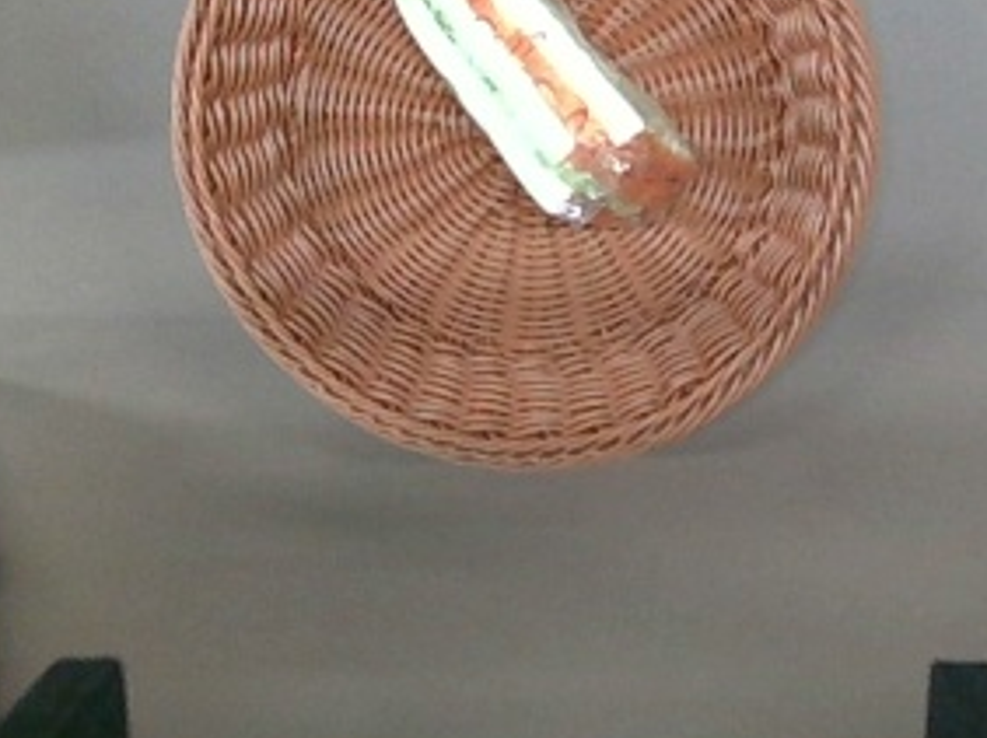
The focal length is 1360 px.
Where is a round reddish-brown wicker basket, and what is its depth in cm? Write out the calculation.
Position in the image: (288, 236)
Opposite edges: (173, 115), (876, 115)
Span in the image = 876 - 173 = 703 px
Real span: about 29.2 cm
Depth = focal length * real span / span in the image = 1360 * 29.2 / 703 = 56.5 cm
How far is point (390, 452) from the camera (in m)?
0.649
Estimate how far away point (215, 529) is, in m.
0.658
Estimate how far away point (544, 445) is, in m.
0.587
